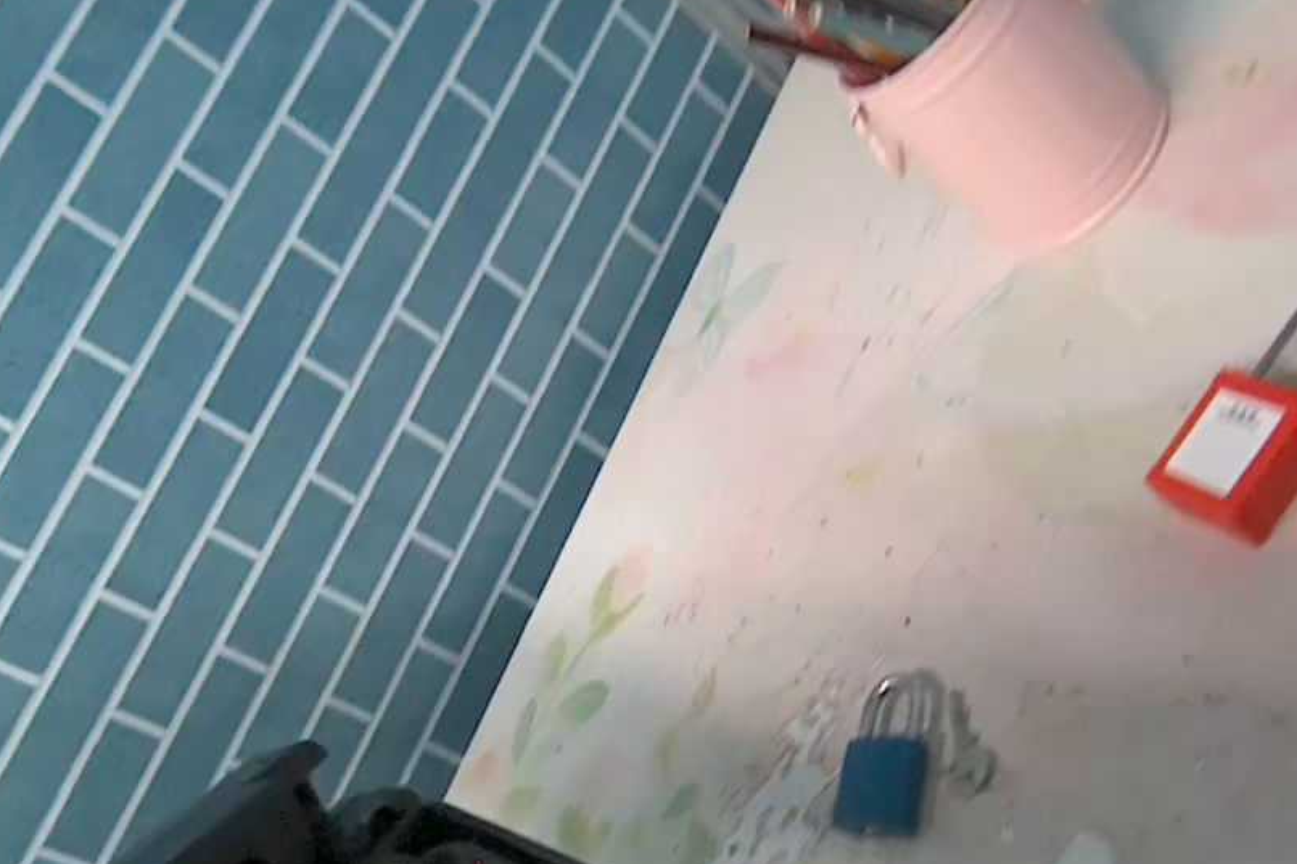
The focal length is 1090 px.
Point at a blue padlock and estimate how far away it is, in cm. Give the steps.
Position in the image: (890, 758)
Edges: (874, 836), (908, 673)
Span in pixels = √((908 − 874)² + (836 − 673)²) = 167 px
Actual span ≈ 6.6 cm
Distance = focal length × actual span ÷ span in pixels = 1090 × 6.6 ÷ 167 = 43.1 cm
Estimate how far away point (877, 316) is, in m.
0.59
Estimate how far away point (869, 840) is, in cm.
43.1
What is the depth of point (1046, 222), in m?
0.49
